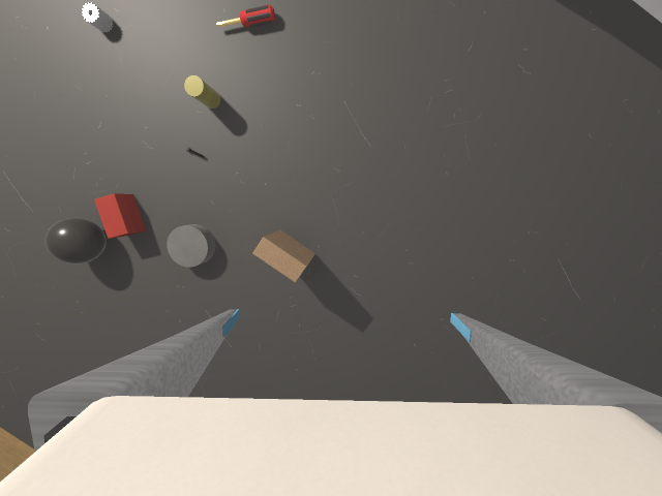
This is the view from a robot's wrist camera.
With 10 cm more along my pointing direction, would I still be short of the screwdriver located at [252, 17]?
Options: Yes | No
Yes
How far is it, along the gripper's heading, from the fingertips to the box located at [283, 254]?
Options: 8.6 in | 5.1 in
8.6 in
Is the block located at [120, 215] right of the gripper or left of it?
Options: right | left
left
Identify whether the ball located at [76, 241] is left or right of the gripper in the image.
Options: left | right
left
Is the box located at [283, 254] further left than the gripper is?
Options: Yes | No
Yes
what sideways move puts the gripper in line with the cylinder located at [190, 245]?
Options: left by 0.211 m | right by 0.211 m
left by 0.211 m
